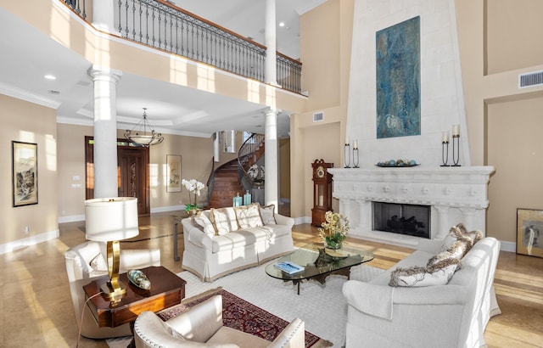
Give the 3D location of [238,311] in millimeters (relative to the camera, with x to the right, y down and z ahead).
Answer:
(-372, 1571, 3176)

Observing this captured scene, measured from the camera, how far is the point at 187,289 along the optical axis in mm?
3787

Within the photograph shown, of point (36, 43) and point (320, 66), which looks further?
point (320, 66)

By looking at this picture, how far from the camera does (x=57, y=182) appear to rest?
765cm

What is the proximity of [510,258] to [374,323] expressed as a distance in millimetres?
4553

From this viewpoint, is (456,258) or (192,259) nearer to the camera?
(456,258)

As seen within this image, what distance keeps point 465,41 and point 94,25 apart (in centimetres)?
690

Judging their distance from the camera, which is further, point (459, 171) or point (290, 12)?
point (290, 12)

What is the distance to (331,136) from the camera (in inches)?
324

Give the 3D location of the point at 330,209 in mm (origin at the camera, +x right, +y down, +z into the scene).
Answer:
(1661, 992, 7852)

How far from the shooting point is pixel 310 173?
8695 mm

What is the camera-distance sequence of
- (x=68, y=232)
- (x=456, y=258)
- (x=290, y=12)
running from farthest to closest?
(x=290, y=12)
(x=68, y=232)
(x=456, y=258)

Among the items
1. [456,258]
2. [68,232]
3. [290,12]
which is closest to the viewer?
[456,258]

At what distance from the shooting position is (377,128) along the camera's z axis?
22.6 feet

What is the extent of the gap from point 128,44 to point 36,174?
4006 mm

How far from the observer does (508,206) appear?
18.1ft

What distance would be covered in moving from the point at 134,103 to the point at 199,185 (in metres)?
3.65

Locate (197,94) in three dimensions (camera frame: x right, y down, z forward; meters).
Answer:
(-1.67, -1.79, 6.28)

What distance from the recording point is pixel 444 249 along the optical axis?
3.12 meters

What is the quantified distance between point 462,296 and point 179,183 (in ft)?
34.4

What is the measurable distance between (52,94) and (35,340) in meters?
5.40

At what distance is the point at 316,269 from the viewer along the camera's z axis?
3.37 metres

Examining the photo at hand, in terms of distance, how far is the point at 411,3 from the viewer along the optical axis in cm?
638
